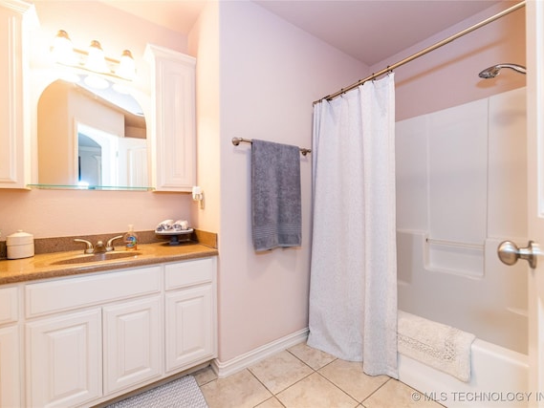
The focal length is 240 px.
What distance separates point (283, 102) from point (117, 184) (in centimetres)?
133

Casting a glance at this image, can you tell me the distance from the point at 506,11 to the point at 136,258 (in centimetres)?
220

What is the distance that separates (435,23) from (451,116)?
0.74 meters

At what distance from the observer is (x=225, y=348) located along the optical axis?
1534mm

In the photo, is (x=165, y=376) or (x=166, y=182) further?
(x=166, y=182)

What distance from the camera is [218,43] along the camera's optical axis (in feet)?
4.97

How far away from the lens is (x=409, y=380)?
1.36 m

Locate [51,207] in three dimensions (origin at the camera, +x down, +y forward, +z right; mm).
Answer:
(24, 1533, -1378)

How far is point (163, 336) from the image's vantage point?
54.6 inches

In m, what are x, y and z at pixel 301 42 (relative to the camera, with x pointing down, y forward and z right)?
(-1.28, 1.86, 0.24)

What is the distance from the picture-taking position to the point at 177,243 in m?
1.75

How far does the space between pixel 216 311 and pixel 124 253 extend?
70 cm

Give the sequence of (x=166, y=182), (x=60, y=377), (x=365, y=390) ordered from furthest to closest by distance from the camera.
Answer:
(x=166, y=182), (x=365, y=390), (x=60, y=377)

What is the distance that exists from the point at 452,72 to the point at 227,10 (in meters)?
1.79

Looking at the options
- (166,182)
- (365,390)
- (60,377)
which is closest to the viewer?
(60,377)

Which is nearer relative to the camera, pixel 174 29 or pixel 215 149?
pixel 215 149

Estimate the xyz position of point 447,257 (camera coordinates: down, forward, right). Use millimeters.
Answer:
(437, 1886, 1440)

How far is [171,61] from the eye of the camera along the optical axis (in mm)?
1735

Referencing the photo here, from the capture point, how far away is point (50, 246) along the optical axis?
1.52m

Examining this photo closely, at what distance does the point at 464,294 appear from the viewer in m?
1.76

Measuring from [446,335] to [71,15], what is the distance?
298cm

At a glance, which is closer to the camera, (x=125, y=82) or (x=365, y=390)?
(x=365, y=390)

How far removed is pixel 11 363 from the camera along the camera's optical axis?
107 cm
